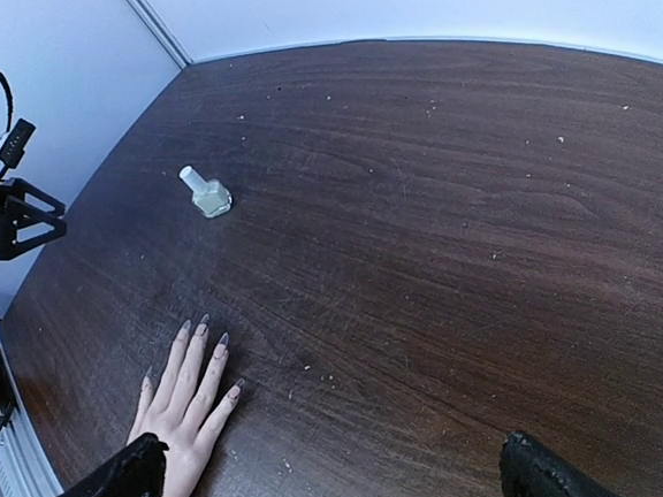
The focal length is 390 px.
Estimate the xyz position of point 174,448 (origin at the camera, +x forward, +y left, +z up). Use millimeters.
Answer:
(258, 121, -154)

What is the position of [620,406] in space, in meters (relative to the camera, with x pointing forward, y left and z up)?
(0.181, -0.179, -0.097)

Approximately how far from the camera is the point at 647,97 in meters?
0.281

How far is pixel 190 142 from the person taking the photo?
556 mm

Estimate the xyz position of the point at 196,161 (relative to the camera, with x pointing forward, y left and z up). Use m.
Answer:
(0.512, 0.187, 0.121)

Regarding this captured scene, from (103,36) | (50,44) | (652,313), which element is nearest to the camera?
(652,313)

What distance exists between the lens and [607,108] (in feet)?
0.966

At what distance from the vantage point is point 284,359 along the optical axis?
0.296 metres

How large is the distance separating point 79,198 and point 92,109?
196 millimetres

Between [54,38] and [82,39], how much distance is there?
63mm

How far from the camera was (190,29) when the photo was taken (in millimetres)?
716

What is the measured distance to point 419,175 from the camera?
0.340 meters

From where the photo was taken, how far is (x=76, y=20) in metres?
0.593

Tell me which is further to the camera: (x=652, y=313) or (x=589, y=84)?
(x=589, y=84)

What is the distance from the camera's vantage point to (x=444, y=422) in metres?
0.226

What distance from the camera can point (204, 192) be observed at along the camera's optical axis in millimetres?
399

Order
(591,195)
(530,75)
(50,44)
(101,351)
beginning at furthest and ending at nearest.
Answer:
(50,44) → (101,351) → (530,75) → (591,195)

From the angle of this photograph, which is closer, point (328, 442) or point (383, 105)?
point (328, 442)

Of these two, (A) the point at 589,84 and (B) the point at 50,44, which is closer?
(A) the point at 589,84

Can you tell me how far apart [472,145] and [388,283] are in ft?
0.505

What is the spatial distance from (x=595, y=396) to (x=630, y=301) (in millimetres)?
70

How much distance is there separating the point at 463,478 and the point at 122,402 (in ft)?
1.065

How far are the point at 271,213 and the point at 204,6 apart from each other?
0.538 meters
